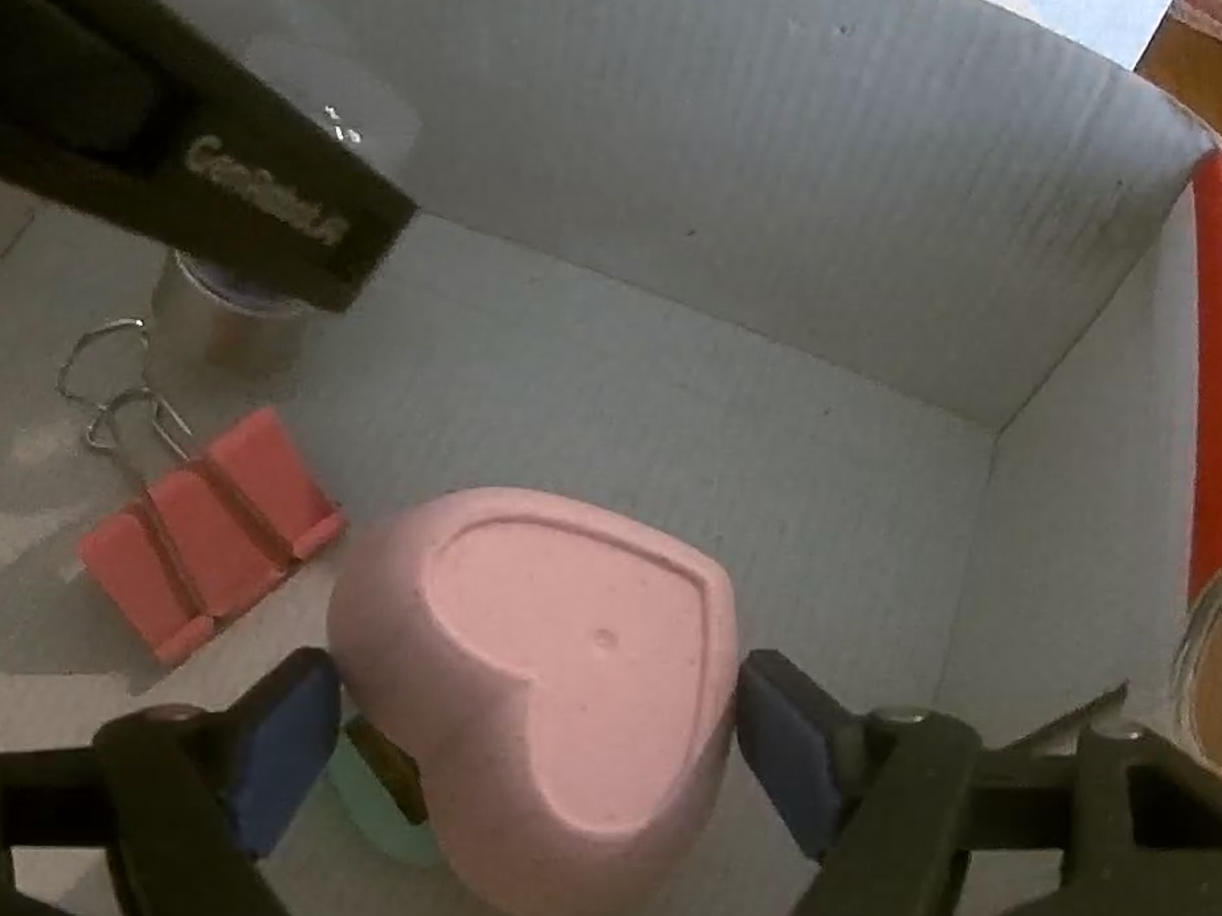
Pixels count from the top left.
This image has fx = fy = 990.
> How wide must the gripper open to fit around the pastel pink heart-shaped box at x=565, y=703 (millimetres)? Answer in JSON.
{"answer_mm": 51}
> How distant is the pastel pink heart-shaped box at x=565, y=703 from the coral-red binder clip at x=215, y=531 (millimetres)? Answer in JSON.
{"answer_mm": 102}
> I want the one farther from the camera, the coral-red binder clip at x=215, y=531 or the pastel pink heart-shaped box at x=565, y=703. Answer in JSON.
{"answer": "coral-red binder clip"}
